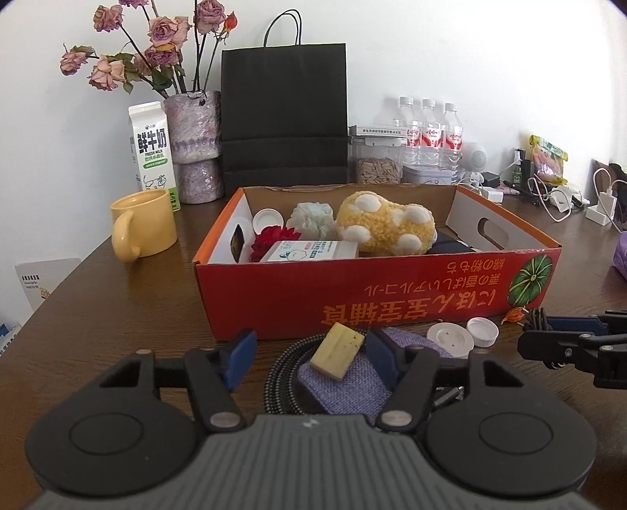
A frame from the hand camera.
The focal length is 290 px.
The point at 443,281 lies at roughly 21 centimeters from the camera.
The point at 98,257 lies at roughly 37 centimeters from the camera.
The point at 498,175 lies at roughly 67 centimeters from the camera.
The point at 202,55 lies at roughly 52 centimeters from the camera.
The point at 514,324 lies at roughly 22 centimeters from the camera.
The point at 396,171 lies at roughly 58 centimeters from the camera.
